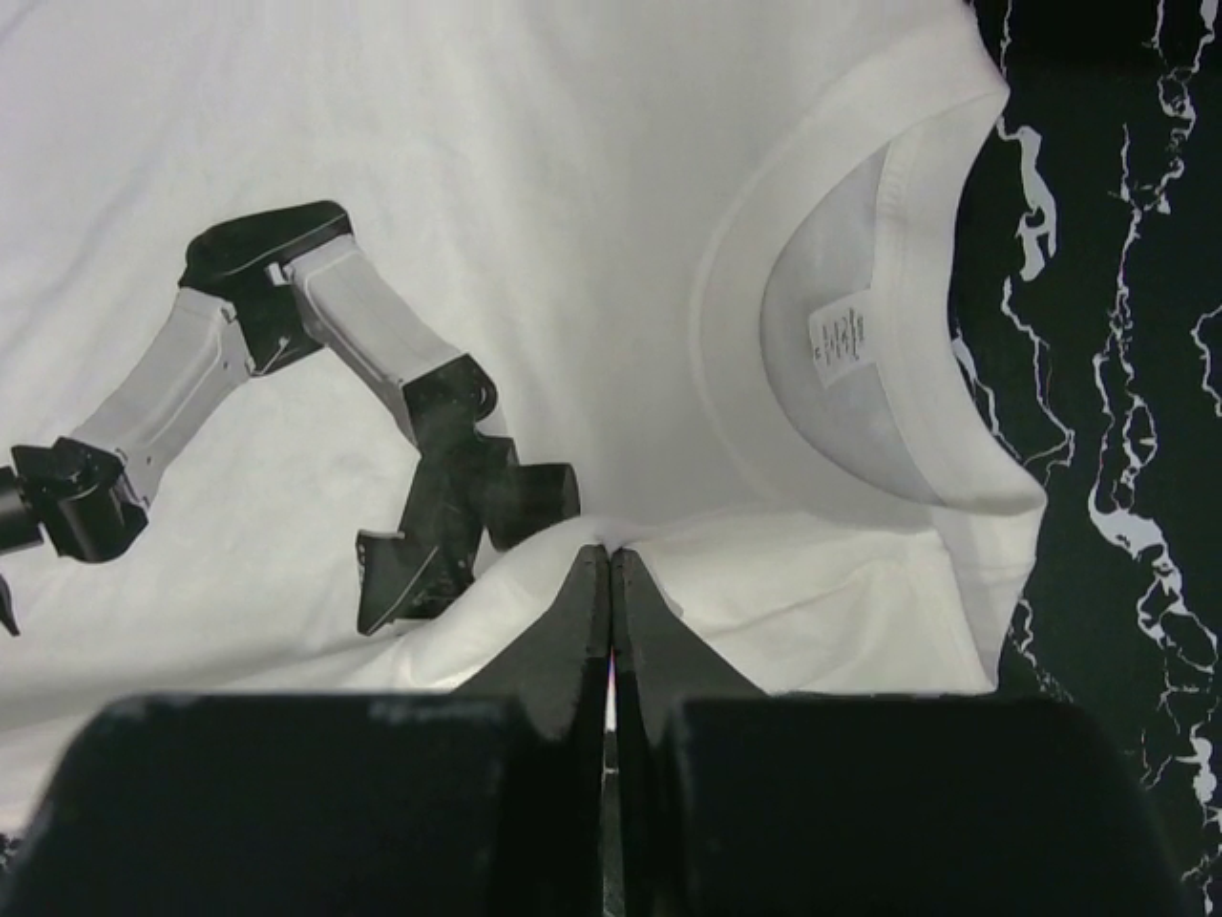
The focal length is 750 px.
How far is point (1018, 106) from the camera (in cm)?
25.9
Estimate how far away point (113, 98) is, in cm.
29.7
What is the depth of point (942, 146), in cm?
26.1
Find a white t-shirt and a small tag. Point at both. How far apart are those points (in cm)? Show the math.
White t-shirt: at (673, 211), depth ≈ 27.9 cm
Small tag: at (837, 325), depth ≈ 28.1 cm
Offset across the image ≈ 7.5 cm
Depth offset = 28.1 − 27.9 = 0.2 cm
Distance = √(offset across the image² + depth offset²) = √(7.5² + 0.2²) = 7.5 cm
